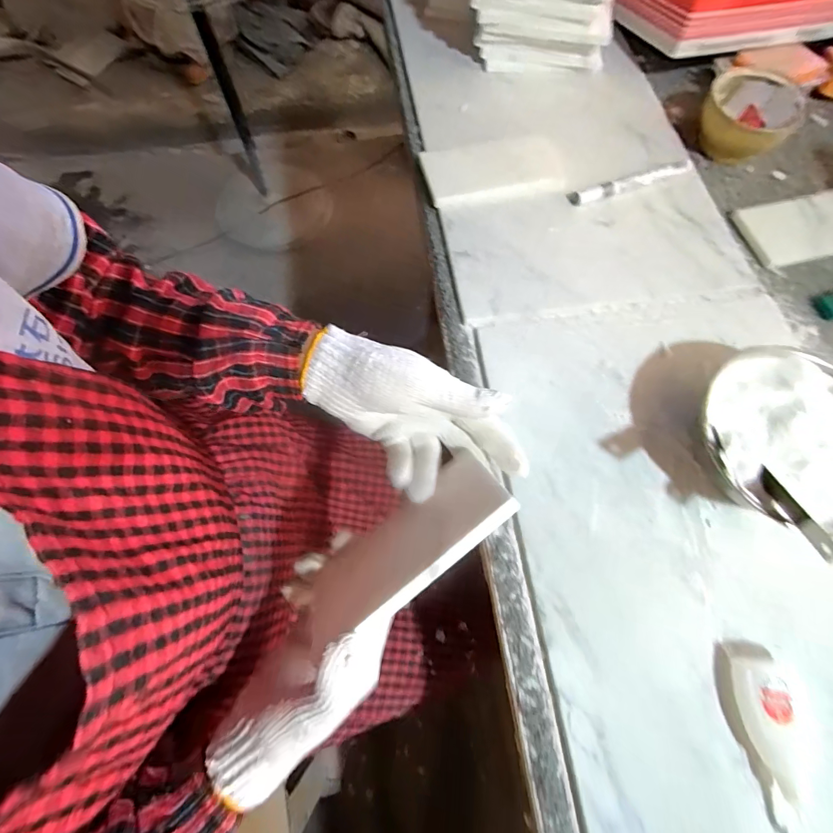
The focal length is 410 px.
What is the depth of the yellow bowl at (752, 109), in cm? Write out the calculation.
Edge pixels: (698, 115), (804, 115)
Physical span across the view ≈ 12.4 cm
Apparent span = 804 - 698 = 106 px
Depth = focal length × physical span / apparent span = 410 × 12.4 / 106 = 48.0 cm
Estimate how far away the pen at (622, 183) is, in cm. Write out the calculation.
Edge pixels: (568, 201), (692, 165)
Physical span across the view ≈ 14.3 cm
Apparent span = √((692 - 568)² + (201 - 165)²) = 129 px
Depth = focal length × physical span / apparent span = 410 × 14.3 / 129 = 45.4 cm
